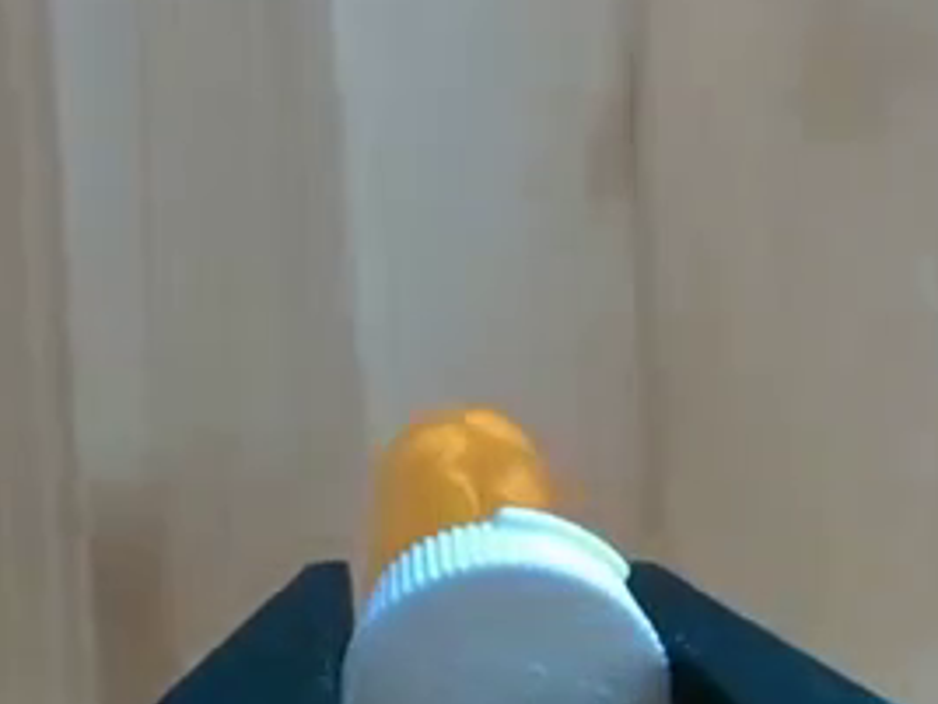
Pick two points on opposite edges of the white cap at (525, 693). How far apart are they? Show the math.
Real size ≈ 2.3 cm
Opposite edges: (344, 693), (666, 693)
Apparent size = 666 − 344 = 322 px
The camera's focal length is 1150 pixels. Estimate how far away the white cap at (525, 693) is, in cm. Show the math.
Distance = focal length × real size / apparent size = 1150 × 2.3 / 322 = 8.2 cm
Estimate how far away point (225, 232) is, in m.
0.170
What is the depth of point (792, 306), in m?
0.168
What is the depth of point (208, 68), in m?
0.170
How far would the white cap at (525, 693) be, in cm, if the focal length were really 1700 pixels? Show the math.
Distance = focal length × real size / apparent size = 1700 × 2.3 / 322 = 12.1 cm
